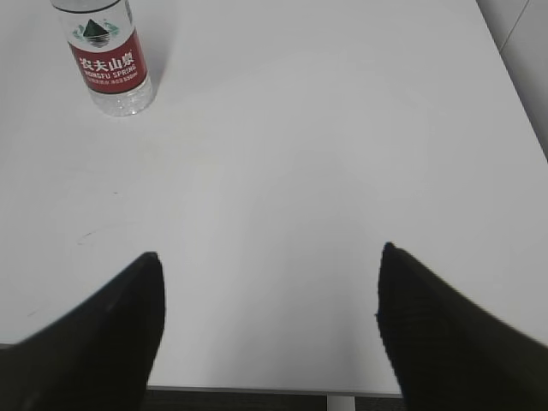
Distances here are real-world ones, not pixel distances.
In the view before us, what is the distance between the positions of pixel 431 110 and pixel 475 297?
0.219m

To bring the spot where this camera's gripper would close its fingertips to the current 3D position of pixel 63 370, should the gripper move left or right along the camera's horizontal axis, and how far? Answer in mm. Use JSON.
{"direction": "left", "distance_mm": 33}

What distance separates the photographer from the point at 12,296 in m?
0.333

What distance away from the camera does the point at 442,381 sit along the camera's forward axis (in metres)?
0.082

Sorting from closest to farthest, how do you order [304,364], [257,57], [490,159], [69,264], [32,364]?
1. [32,364]
2. [304,364]
3. [69,264]
4. [490,159]
5. [257,57]

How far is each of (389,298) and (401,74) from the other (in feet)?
1.468

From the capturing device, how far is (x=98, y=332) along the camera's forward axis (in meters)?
0.080

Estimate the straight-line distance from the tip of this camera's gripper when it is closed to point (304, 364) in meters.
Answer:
0.217

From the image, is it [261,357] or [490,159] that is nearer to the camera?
[261,357]

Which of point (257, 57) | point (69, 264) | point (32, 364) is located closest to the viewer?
point (32, 364)

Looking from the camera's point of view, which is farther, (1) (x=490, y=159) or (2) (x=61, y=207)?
(1) (x=490, y=159)

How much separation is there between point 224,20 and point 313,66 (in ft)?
0.471

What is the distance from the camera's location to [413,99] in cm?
48.2

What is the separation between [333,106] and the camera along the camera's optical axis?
1.547 ft

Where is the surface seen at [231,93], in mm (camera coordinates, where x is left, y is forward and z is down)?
(50, 477, -109)

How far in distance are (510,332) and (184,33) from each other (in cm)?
53.6

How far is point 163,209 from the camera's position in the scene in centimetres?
38.5

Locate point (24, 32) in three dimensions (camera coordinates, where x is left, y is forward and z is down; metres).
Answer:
(0.312, 0.524, -0.194)

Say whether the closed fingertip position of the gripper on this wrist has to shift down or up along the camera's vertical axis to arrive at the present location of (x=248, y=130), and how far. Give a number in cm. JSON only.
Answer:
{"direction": "up", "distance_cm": 8.8}

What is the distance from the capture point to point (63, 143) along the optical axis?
0.425m

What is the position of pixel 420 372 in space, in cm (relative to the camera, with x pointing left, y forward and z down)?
(-3.2, 9.3, 4.0)

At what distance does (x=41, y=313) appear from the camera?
32.6 centimetres

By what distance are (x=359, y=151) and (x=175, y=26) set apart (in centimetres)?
29.5

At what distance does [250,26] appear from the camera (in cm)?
55.1

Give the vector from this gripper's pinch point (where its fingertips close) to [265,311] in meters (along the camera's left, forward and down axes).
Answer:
(0.008, 0.212, 0.071)

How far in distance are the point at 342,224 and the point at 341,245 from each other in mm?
21

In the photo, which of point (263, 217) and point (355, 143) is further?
point (355, 143)
